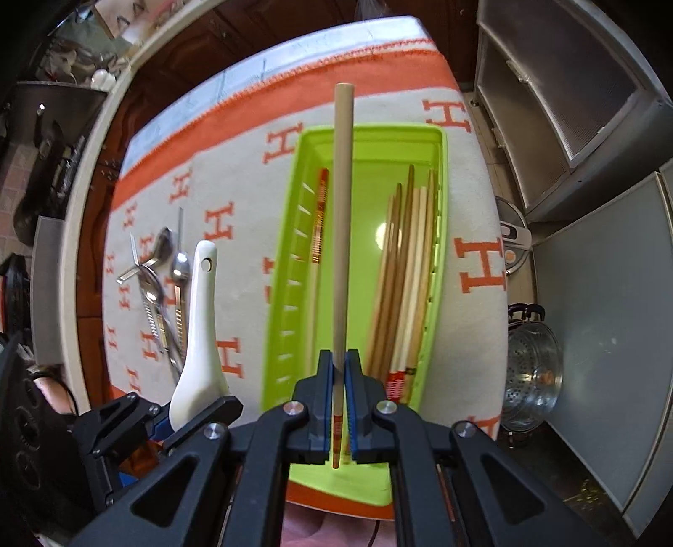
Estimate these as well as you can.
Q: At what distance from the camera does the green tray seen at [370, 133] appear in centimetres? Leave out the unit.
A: 17.5
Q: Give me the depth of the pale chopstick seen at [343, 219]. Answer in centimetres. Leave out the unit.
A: 8.3
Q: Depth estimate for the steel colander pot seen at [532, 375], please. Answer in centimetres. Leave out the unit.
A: 51.6
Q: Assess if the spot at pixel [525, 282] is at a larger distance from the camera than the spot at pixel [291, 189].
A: Yes.
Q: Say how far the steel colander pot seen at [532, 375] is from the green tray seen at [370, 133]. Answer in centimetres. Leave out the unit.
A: 69.7
